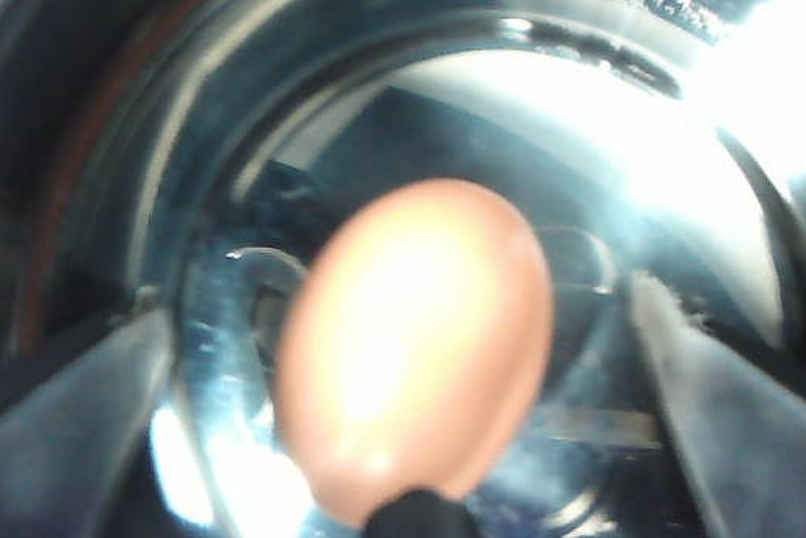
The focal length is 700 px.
**Compute the distance between the fingertips and the brown egg located at 416,345. Reply in plain English.**
The gap is 1.5 in.

